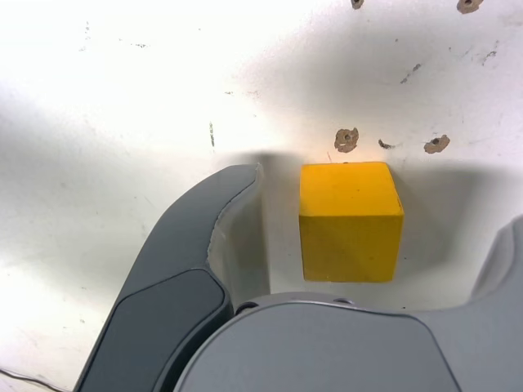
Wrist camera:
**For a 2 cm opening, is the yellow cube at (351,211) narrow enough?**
no

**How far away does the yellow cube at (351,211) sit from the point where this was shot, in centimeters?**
approximately 12.1 cm

